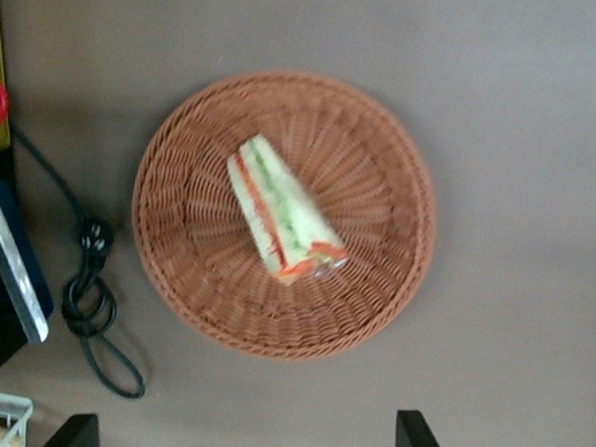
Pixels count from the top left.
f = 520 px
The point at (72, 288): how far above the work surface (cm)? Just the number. 2.1
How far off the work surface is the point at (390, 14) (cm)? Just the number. 0.0
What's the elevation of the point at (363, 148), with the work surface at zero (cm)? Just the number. 1.9
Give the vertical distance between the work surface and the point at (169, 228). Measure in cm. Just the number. 3.4
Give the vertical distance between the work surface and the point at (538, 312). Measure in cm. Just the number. 0.0
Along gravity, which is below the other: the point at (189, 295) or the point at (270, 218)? point at (189, 295)
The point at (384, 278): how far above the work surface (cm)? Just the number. 3.2
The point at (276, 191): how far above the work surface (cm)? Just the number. 7.4
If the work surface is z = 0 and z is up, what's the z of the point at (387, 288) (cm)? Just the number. 4.1
